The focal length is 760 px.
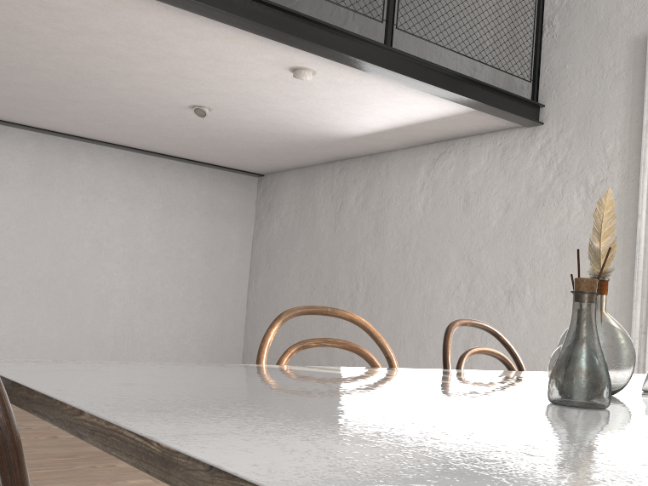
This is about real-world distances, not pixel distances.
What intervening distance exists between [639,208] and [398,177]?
2524 millimetres

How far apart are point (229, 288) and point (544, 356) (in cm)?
432

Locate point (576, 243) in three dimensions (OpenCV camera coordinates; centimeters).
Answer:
(179, 0, 525)

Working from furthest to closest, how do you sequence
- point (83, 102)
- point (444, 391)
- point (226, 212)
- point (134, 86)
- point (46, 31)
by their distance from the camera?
point (226, 212) → point (83, 102) → point (134, 86) → point (46, 31) → point (444, 391)

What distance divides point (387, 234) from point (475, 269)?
3.86 feet

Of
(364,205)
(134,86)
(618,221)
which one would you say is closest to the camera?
(618,221)

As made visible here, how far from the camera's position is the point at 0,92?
6.22 m

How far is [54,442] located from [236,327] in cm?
416

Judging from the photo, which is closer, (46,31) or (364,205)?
(46,31)

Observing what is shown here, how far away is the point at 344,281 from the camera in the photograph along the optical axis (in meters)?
7.39

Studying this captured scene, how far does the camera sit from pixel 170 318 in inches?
327

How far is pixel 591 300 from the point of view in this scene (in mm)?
1216

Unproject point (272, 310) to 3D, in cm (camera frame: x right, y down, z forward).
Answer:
(-57, 75, 840)

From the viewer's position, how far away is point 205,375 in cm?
128

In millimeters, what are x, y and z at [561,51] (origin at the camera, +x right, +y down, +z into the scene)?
(1768, -1426, 5578)

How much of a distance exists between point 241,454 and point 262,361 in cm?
117

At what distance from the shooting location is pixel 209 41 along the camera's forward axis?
4.58m

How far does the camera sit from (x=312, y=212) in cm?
799

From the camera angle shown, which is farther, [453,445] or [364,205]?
[364,205]

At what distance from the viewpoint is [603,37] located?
5.29 metres

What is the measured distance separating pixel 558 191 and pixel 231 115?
8.80 ft

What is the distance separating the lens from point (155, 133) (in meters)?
7.19

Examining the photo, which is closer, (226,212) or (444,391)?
(444,391)
